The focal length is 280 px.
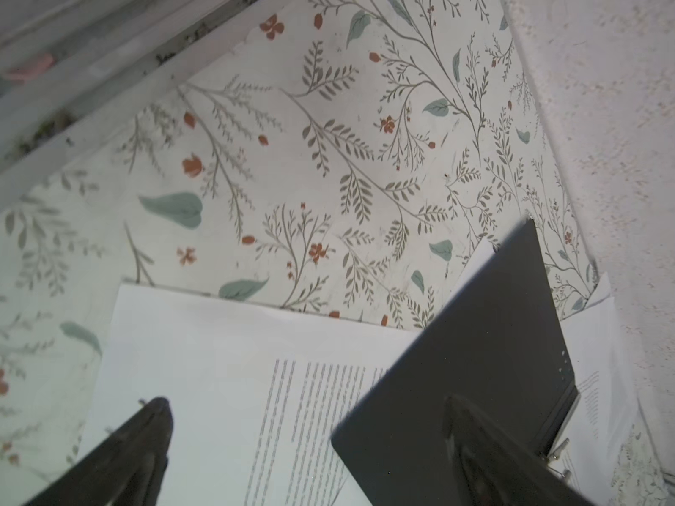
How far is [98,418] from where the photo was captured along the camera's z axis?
0.465 ft

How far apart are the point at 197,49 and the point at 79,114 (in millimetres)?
71

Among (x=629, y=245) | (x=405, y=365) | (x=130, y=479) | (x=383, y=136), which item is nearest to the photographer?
(x=130, y=479)

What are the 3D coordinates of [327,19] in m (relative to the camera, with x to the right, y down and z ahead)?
(-0.008, -0.153, 0.197)

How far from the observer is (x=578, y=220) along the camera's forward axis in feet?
1.431

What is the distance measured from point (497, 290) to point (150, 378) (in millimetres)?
323

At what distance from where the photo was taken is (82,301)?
0.135 metres

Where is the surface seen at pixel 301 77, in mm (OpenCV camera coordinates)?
(-25, -111, 190)

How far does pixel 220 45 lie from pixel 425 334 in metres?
0.259

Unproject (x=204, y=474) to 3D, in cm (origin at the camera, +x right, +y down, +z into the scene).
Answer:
(-8.5, 13.1, 17.4)

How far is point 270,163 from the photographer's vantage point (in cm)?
18.2

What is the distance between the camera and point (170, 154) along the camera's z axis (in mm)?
152

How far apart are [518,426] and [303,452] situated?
29.2 cm

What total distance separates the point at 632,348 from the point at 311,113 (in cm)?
69.3

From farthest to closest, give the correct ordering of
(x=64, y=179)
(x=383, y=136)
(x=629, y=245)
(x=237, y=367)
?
1. (x=629, y=245)
2. (x=383, y=136)
3. (x=237, y=367)
4. (x=64, y=179)

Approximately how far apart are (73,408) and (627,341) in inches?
30.28

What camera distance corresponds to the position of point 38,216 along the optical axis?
0.124 metres

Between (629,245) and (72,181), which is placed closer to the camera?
(72,181)

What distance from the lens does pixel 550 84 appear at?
35.9cm

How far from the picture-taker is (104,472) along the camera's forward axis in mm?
58

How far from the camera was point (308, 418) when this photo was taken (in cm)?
21.1

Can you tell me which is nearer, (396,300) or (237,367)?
(237,367)

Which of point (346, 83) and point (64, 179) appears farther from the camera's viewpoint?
point (346, 83)
